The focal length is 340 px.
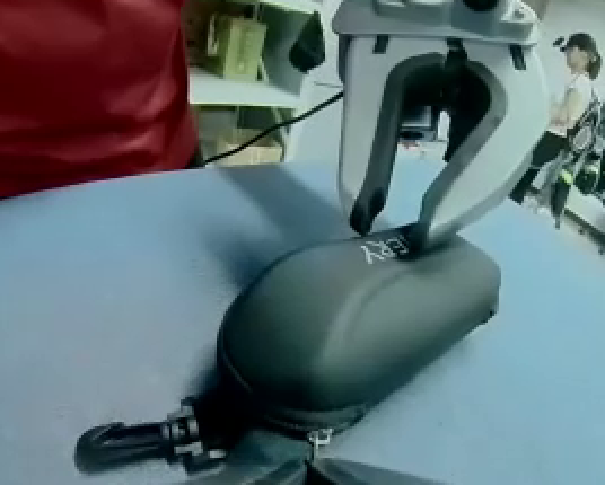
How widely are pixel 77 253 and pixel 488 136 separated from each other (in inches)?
9.15

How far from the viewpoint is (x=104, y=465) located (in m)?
0.101

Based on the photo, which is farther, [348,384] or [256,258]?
[256,258]

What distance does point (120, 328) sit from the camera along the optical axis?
15.6 cm

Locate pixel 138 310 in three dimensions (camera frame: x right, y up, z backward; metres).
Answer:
(-0.087, -0.034, -0.169)

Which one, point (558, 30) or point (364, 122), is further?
point (558, 30)

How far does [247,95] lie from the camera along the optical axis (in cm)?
138.7

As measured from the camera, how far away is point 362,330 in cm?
11.1

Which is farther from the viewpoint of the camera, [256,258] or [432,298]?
[256,258]

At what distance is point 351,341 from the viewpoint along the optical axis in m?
0.107

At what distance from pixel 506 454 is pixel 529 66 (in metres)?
0.199

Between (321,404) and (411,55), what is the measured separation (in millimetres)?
163

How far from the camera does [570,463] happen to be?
143 mm

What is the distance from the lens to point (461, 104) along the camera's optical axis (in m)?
0.175

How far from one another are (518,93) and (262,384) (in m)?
0.164

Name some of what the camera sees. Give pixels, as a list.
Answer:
- glasses case (364, 314)

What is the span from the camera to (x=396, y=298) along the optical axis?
0.123 metres

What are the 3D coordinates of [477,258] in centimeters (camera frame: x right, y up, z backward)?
(8.7, -0.6, -15.8)
